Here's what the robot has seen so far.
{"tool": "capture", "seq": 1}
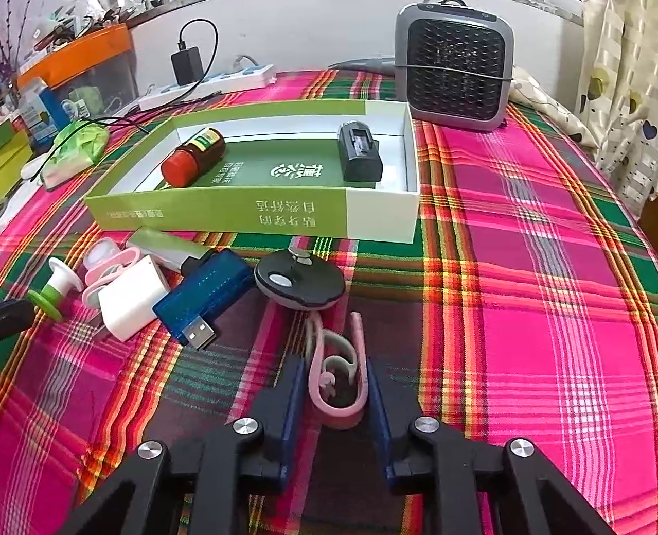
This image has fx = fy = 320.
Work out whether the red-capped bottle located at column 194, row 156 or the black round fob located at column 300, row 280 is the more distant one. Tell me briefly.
It's the red-capped bottle.

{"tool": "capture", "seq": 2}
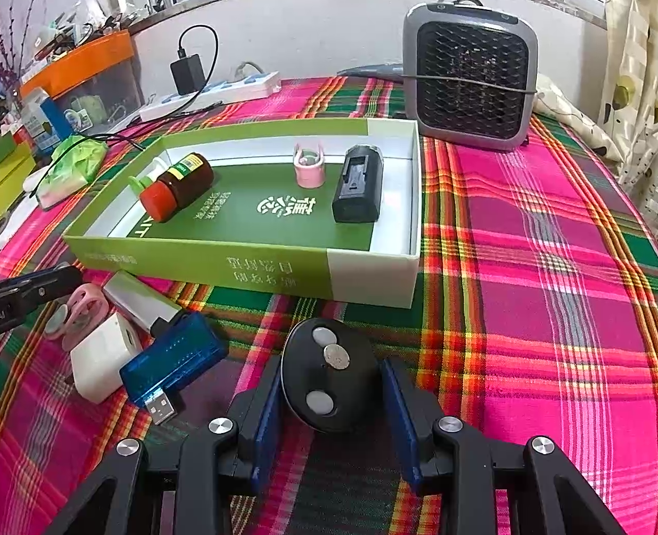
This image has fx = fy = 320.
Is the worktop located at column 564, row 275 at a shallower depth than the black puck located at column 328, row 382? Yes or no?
No.

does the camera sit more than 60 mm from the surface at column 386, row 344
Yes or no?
Yes.

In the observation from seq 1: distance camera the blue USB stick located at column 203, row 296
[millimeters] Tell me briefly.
Approximately 143 mm.

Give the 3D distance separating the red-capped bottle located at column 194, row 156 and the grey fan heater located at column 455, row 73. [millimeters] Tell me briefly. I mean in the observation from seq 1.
The distance is about 244 mm.

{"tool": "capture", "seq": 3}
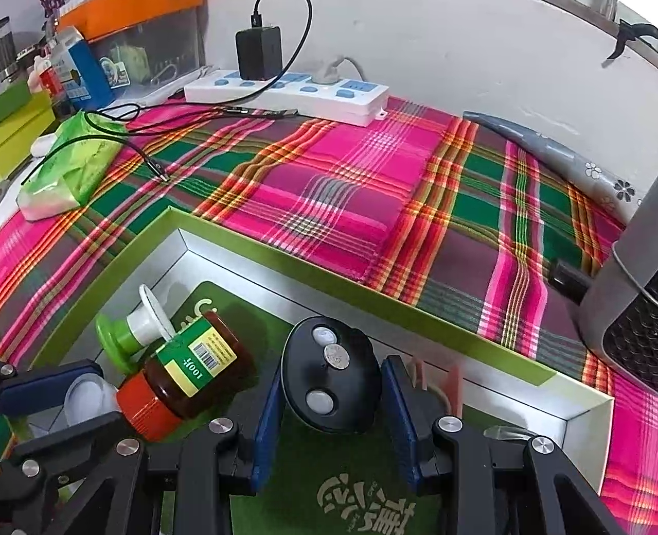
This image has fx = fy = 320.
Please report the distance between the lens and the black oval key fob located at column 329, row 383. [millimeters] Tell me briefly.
I'd say 104 mm.

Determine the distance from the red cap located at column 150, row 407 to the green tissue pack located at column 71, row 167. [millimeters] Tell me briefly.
I get 243 mm.

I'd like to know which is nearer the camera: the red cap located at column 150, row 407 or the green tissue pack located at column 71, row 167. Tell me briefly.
Should be the red cap.

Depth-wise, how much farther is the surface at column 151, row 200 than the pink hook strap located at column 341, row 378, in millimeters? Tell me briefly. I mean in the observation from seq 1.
Around 65 mm, I think.

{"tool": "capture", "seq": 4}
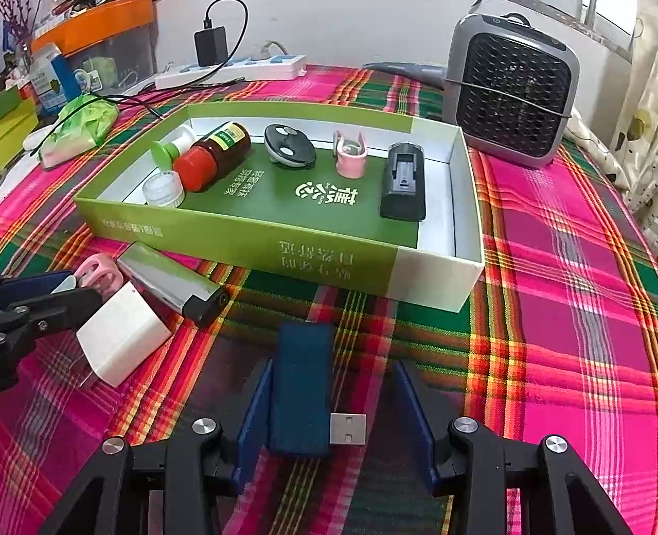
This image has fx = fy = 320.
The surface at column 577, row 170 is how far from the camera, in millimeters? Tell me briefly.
Roughly 269 mm from the viewpoint.

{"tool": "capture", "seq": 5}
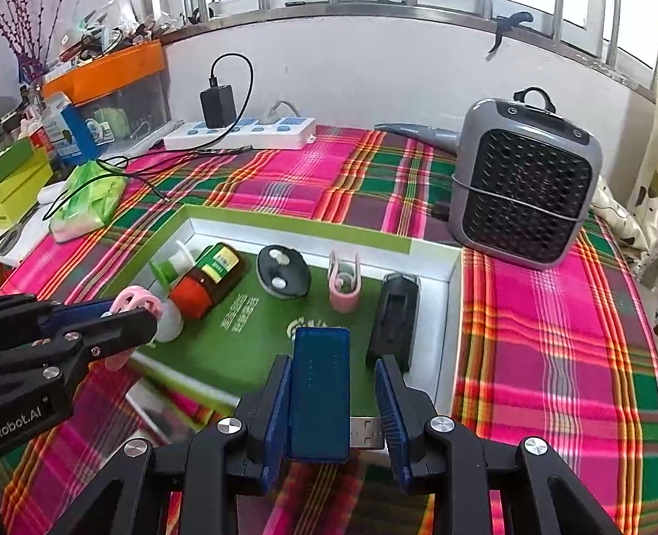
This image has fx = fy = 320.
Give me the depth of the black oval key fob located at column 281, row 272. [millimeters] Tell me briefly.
Maybe 221 mm.

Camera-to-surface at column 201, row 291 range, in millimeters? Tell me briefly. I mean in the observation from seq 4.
It's roughly 137 mm from the lens.

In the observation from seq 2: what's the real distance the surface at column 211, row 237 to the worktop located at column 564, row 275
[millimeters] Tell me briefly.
Best guess: 220 mm.

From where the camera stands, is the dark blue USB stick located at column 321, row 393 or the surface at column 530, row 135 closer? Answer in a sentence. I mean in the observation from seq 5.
The dark blue USB stick located at column 321, row 393 is closer.

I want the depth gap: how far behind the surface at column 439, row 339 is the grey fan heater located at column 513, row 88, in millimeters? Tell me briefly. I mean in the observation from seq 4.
Roughly 64 mm.

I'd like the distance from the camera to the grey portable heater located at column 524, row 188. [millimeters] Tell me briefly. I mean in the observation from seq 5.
Around 196 mm.

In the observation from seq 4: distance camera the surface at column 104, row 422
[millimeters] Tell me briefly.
Around 102 mm.

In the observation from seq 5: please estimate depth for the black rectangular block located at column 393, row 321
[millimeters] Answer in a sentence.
The camera is 185 mm from the black rectangular block located at column 393, row 321.

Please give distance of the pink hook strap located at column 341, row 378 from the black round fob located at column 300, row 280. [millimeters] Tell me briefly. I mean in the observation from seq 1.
They're about 43 mm apart.

